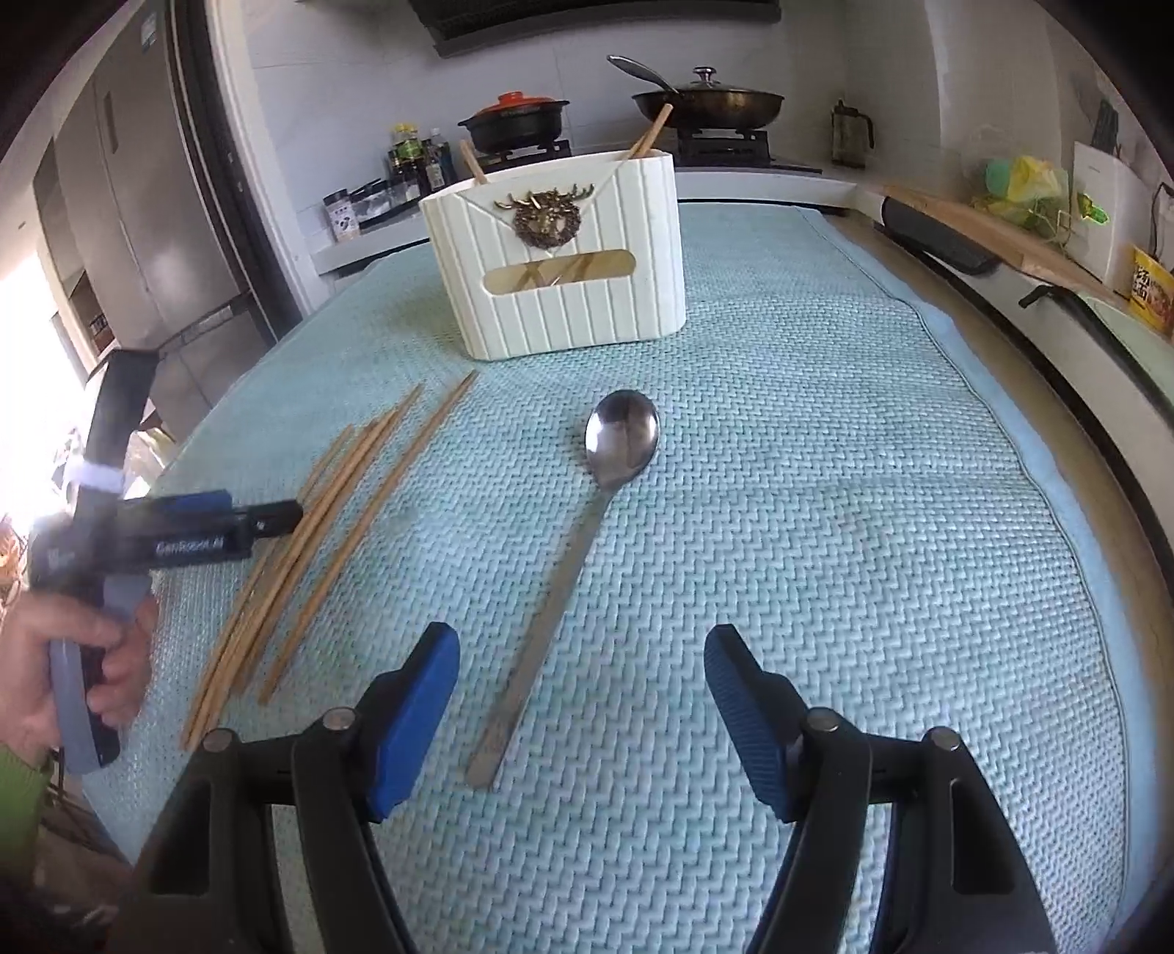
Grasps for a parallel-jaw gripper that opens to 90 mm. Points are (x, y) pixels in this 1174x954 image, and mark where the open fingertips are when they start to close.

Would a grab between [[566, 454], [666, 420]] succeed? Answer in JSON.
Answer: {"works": true}

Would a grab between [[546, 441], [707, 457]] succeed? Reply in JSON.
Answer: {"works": true}

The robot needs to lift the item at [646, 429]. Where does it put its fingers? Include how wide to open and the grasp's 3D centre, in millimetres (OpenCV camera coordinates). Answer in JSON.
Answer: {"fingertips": [[564, 455], [682, 440]], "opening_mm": 56, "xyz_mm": [20, -28, 210]}

